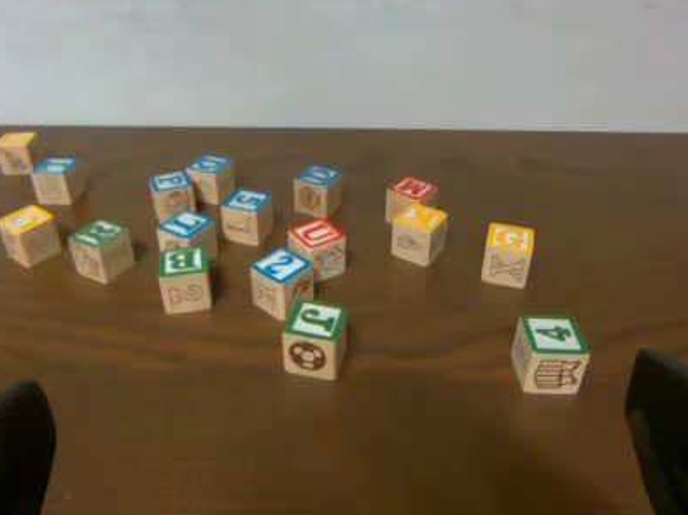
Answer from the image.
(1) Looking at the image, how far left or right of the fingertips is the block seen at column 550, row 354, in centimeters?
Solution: 11.8 cm right
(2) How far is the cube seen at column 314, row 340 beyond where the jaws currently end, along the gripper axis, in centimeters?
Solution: 17.9 cm
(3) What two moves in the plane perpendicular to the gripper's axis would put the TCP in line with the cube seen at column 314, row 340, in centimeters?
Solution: 0.5 cm left and 12.1 cm down
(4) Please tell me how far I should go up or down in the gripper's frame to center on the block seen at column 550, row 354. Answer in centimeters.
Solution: 12.1 cm down
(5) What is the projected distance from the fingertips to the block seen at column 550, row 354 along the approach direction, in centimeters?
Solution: 16.7 cm
